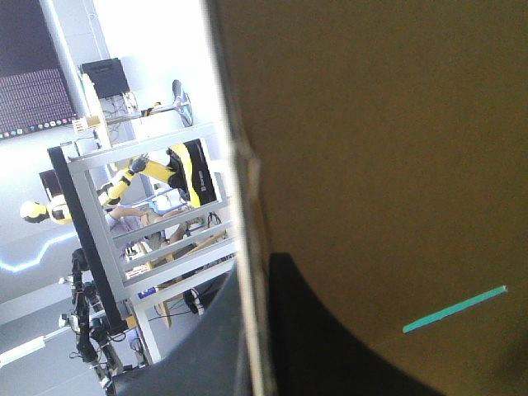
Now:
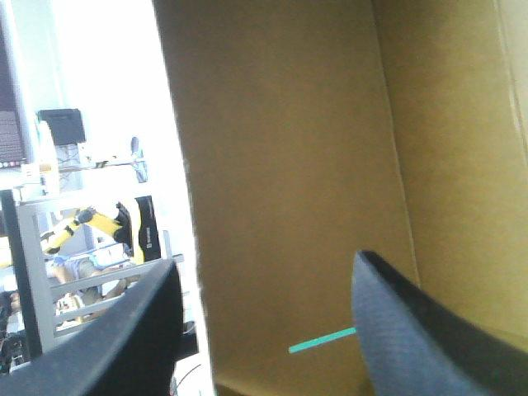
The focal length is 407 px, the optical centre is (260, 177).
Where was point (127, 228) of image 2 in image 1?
[180, 173]
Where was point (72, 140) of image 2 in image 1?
[117, 91]
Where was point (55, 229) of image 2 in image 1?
[113, 181]
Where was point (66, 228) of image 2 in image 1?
[122, 178]
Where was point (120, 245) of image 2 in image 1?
[176, 190]
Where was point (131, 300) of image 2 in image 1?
on the gripper
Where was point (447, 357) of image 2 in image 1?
on the gripper
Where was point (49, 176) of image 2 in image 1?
[100, 130]
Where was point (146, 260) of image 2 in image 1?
[202, 202]
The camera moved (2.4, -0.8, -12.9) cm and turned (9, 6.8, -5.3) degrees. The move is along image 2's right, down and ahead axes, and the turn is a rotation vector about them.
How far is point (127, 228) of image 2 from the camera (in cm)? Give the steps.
Match in image 1: (180, 173)
Lens distortion: small
With the camera's turn undone = (180, 173) rotated by (-9, -6.8, 5.3) degrees = (125, 228)
Parallax in x = 125 - 127 = -2 px, too small to triangulate
Depth: about 346.5 cm
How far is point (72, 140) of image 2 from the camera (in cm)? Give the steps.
Match in image 1: (117, 91)
Lens distortion: small
With the camera's turn undone = (117, 91) rotated by (-9, -6.8, 5.3) degrees = (70, 138)
Parallax in x = 70 - 72 = -2 px, too small to triangulate
Depth: about 527.3 cm
